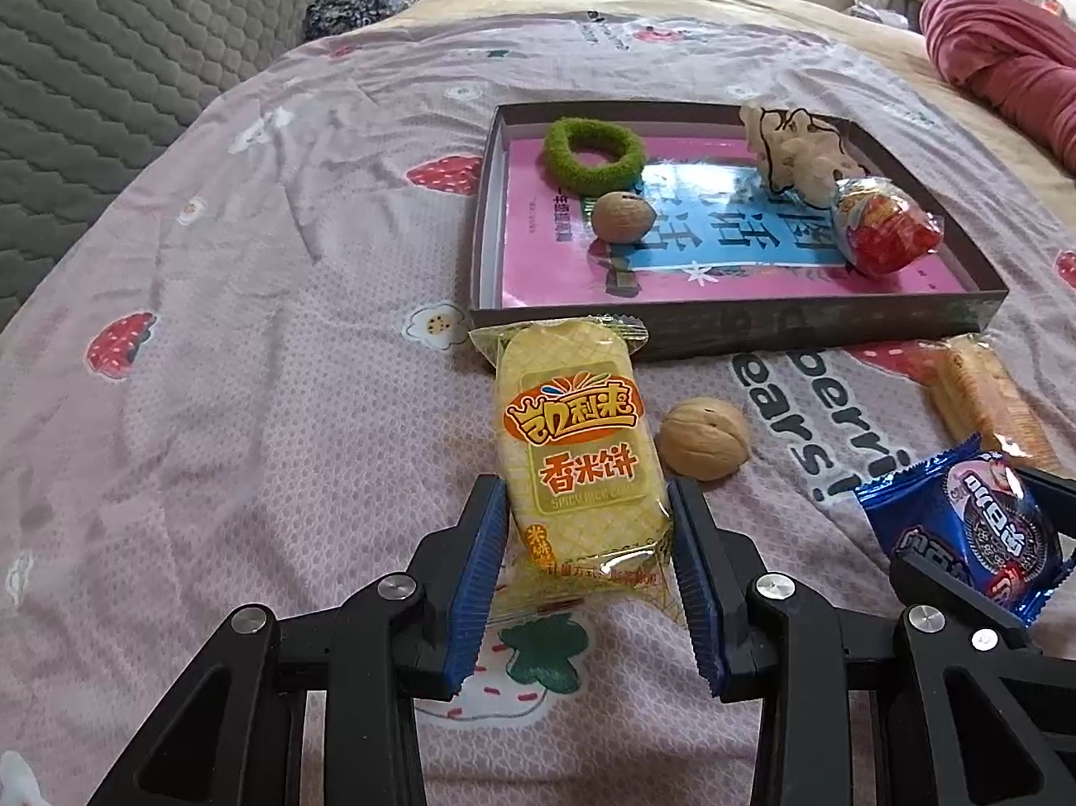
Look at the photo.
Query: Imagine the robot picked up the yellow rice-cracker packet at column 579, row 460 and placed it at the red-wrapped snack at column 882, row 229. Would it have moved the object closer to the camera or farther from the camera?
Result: Farther
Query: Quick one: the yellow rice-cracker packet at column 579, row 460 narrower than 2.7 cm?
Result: No
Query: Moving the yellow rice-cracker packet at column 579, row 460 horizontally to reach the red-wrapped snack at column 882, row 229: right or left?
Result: Right
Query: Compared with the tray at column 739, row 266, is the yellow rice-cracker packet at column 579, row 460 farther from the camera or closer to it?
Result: Closer
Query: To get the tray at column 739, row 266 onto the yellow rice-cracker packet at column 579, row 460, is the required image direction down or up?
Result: Down
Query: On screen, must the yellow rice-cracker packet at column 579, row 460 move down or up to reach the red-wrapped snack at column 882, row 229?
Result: Up
